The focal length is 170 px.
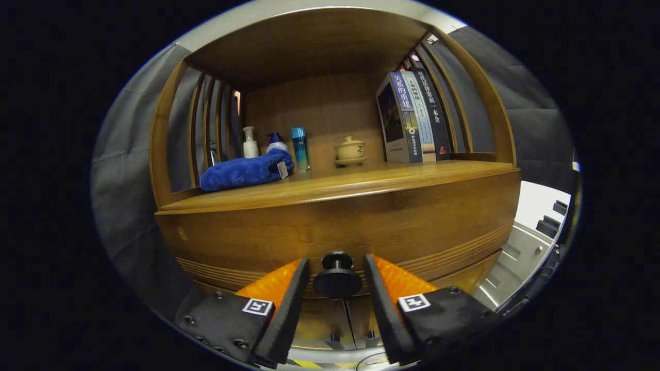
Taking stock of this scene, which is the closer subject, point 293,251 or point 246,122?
point 293,251

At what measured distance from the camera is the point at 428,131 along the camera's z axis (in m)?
0.312

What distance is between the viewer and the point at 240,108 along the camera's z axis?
46.1cm

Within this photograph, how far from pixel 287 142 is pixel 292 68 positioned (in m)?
0.304

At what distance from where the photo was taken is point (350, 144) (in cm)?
44.1

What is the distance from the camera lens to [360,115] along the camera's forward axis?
0.500 m

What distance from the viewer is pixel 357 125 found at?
508 mm

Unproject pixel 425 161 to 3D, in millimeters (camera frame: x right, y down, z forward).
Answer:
(203, -79, 329)

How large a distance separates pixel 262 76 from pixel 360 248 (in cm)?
61.7

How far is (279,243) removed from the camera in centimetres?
15.8

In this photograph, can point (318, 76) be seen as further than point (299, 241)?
Yes

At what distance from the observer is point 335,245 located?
0.157m

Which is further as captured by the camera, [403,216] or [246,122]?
[246,122]

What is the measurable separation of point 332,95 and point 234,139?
368 millimetres

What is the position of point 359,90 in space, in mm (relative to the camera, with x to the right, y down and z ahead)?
(89, -400, 477)

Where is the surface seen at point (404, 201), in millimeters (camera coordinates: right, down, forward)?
(67, 10, 150)

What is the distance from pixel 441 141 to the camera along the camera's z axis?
0.317m

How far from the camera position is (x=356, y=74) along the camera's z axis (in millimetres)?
460

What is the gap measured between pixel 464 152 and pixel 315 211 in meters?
0.343

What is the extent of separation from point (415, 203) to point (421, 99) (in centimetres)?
31.8

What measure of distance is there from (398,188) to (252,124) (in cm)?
56.6
